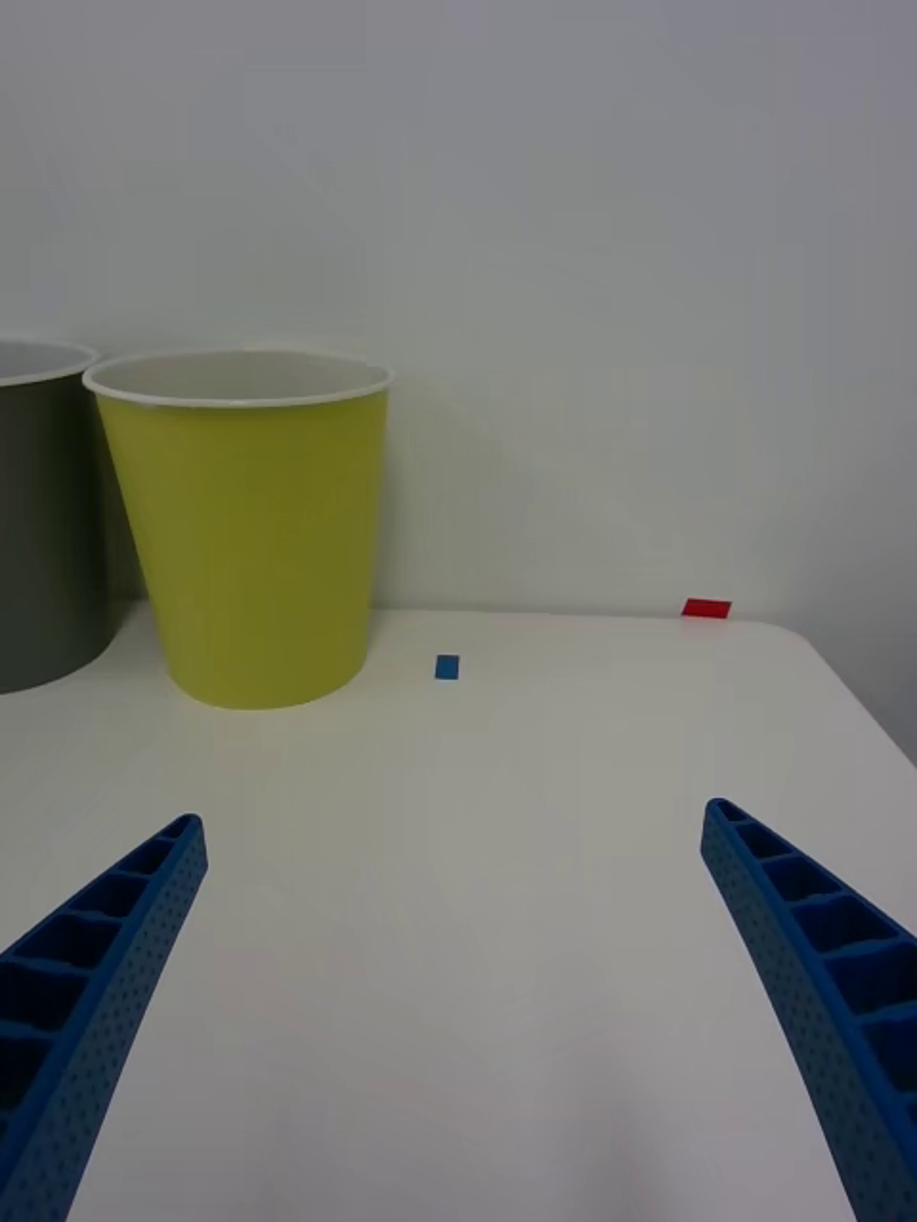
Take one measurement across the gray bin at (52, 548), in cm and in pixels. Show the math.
Actual span ≈ 26.1 cm
Edge pixels: (56, 344), (56, 676)
Apparent span = 676 - 344 = 332 px
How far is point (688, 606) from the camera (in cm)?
71.9
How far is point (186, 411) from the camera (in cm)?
42.8
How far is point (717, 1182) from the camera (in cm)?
28.7
